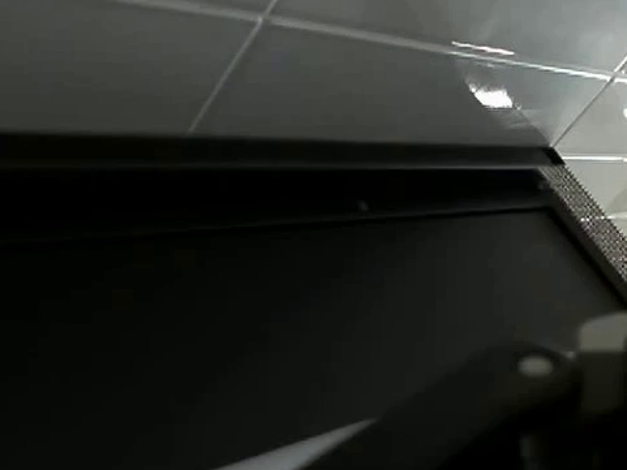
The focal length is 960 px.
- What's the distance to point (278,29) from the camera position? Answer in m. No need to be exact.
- ~0.54 metres
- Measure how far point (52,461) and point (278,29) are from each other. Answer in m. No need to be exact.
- ~0.25 metres
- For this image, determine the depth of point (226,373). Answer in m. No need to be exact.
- ~0.49 metres
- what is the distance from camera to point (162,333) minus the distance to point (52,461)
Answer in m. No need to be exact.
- ~0.08 metres
